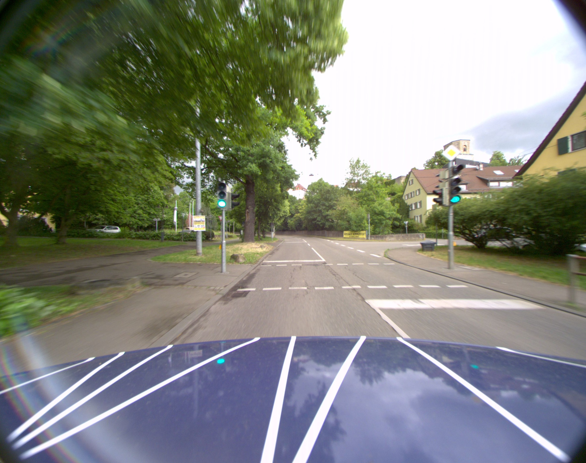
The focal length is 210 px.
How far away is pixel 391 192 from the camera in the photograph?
236 ft

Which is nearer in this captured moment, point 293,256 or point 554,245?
point 554,245

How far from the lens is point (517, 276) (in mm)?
6547

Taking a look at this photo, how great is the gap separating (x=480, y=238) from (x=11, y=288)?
20.7 meters

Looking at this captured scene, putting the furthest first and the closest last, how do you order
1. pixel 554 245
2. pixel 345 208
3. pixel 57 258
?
pixel 345 208 > pixel 57 258 > pixel 554 245

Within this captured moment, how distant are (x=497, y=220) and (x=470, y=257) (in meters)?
2.16

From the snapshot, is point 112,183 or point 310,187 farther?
point 310,187

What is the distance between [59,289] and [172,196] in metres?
80.5

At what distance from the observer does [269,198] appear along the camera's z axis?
26.5 m

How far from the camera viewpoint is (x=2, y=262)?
8416 millimetres

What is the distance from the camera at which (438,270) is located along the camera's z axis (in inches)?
329

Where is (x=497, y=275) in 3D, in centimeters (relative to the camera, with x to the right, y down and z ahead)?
(689, 139, 699)

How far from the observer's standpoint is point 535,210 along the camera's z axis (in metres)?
8.07

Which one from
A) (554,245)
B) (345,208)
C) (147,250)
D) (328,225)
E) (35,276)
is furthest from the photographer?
(328,225)

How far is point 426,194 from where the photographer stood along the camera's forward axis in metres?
37.9

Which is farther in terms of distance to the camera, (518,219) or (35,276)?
(518,219)

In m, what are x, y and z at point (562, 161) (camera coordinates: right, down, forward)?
(21.98, -5.94, 16.83)

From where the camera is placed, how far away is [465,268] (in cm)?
829

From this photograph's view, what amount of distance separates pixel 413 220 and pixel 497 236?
33872 millimetres

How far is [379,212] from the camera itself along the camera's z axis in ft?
107

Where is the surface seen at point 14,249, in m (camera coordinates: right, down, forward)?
(-14.14, 0.79, 10.40)

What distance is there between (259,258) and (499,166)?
66.4 meters

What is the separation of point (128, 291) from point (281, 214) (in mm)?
22401
